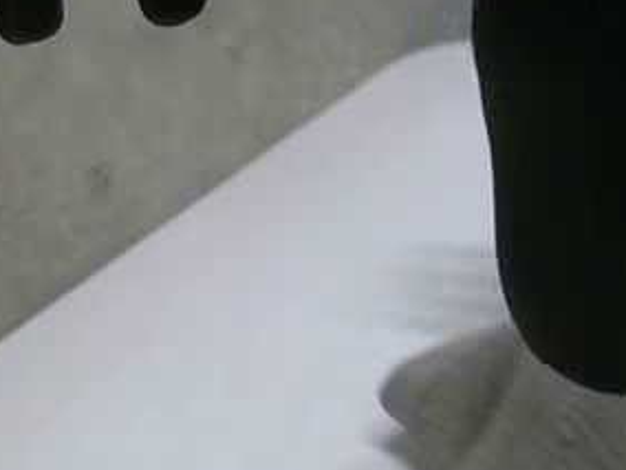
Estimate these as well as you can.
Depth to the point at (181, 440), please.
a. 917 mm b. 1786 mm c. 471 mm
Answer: c
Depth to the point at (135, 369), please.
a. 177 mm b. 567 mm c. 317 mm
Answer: b
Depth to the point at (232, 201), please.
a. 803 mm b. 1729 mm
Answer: a
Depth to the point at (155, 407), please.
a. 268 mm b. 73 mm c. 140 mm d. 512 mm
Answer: d
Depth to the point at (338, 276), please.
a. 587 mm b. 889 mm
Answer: a
